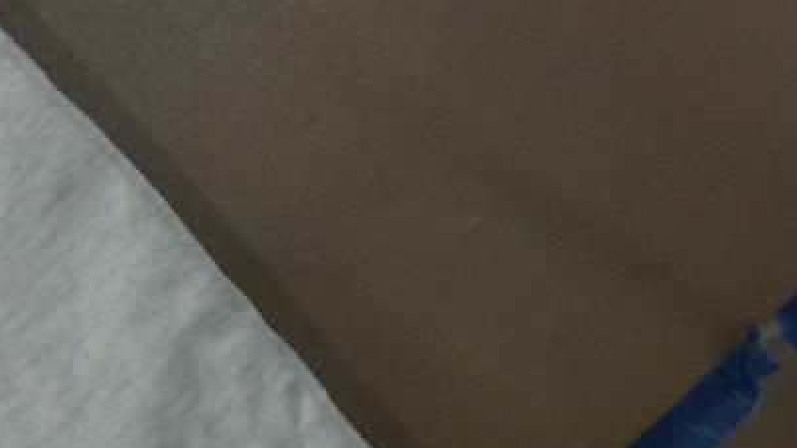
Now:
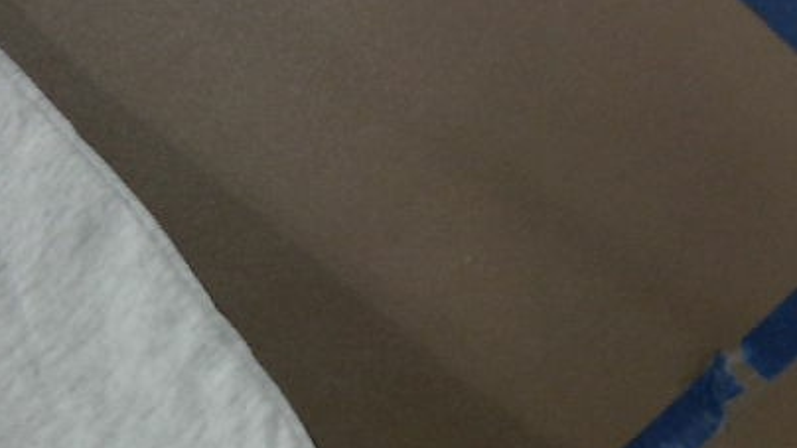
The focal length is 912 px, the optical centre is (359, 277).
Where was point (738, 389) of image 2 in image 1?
[774, 366]
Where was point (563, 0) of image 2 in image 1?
out of view
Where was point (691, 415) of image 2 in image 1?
[722, 394]
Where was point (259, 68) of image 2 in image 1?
[245, 11]
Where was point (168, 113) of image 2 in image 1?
[144, 60]
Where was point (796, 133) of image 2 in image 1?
out of view
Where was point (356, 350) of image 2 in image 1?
[349, 321]
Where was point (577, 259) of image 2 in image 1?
[595, 222]
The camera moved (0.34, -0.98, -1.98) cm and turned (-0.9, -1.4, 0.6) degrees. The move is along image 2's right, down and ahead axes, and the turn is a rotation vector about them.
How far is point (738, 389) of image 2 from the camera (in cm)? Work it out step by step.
Same point in image 1: (774, 366)
Lens distortion: small
With the camera's turn undone = (774, 366) rotated by (0.9, 1.4, -0.6) degrees = (801, 348)
Disparity in x = 801 - 738 = 63 px
Pixels from centre = 801 - 359 = 442 px
Depth = (focal length × move right - pixels from centre × move ahead) / disparity = (912 × 0.34 - 442 × (-1.98)) / 63 = (310.08 - (-875.16)) / 63 = 1185.24 / 63 = 18.8 cm
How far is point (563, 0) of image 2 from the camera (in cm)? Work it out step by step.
Same point in image 1: out of view, so can't triangulate
Estimated depth ≈ 20.2 cm
